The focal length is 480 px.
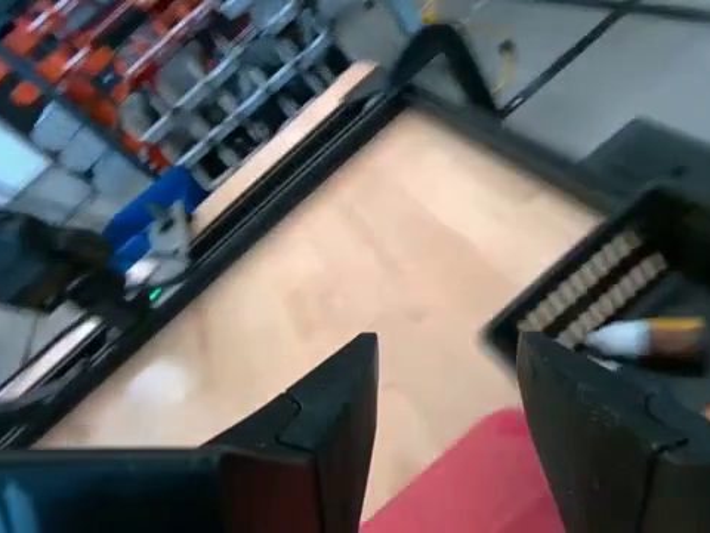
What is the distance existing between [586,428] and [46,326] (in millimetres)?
3516

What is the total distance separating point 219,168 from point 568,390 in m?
2.139

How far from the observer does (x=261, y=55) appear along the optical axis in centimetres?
193.7

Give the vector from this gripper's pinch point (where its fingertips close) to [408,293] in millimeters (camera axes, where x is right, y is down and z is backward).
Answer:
(18, 0, -227)

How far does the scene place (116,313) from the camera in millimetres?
502

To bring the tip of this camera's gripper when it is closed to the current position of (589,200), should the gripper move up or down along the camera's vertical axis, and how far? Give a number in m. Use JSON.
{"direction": "up", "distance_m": 0.058}

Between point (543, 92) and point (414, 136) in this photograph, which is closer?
point (414, 136)

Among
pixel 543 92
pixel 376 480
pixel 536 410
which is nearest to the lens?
pixel 536 410

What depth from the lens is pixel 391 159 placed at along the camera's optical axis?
1.483 feet

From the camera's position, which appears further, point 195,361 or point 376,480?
point 195,361

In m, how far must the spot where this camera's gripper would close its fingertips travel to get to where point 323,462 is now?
0.054

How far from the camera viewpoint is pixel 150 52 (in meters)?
1.827

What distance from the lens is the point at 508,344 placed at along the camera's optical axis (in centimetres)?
21.2

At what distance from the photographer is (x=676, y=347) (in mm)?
194

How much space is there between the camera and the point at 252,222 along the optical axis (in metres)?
0.502

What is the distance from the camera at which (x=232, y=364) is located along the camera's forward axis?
1.347 ft

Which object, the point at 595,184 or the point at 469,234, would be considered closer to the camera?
the point at 595,184

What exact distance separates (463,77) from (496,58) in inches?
70.64

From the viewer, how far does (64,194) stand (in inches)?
172.44

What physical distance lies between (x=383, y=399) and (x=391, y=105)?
12.18 inches

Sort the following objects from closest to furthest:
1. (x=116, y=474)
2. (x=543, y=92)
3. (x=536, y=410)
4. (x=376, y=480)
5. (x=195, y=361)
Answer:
(x=116, y=474), (x=536, y=410), (x=376, y=480), (x=195, y=361), (x=543, y=92)

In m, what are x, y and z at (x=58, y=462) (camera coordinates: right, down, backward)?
(-0.021, 0.014, -0.037)

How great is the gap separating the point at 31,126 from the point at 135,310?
223.5cm

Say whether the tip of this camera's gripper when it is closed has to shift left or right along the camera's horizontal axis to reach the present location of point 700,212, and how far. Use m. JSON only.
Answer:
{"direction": "right", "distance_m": 0.125}

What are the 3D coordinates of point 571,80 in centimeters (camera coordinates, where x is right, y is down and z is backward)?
(79.0, -67.6, -166.6)

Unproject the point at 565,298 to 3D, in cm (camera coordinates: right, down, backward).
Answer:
(10.0, 1.5, -21.7)

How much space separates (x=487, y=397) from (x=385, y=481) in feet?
0.241
